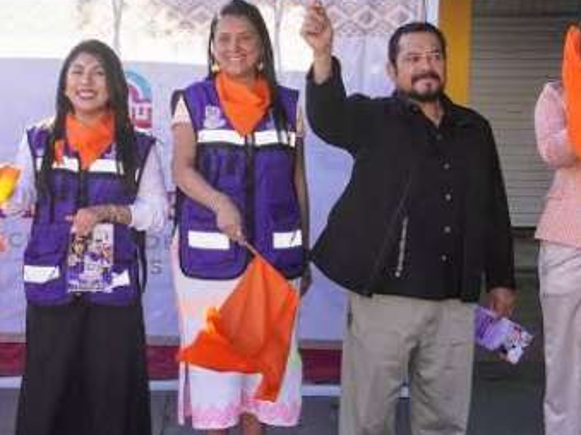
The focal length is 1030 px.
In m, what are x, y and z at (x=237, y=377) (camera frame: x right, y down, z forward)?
(-0.19, 0.57, 3.65)

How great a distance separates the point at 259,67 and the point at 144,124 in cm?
169

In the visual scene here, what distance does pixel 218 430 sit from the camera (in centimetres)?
366

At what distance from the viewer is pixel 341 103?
3.52 m

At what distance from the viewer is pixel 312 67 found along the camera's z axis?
3.45m

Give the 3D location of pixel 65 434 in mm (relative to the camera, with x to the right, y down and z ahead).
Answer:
(-798, 774, 3587)

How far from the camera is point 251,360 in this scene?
3.47m

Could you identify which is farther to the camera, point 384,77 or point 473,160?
point 384,77

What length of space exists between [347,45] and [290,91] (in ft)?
5.19

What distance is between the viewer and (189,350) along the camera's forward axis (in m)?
3.38

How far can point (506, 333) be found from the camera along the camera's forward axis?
376 centimetres

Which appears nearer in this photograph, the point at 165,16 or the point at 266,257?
the point at 266,257

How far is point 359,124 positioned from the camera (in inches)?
143

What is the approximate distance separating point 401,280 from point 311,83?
2.42 ft

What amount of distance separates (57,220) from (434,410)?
1.48 metres

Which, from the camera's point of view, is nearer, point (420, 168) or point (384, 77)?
point (420, 168)

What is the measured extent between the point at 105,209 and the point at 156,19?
2.00 m

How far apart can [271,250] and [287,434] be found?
1.58 metres

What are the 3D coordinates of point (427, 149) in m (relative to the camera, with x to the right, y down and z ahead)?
(0.46, -0.23, 3.60)

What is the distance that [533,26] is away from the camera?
35.8 feet

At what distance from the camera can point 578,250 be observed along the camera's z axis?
362cm
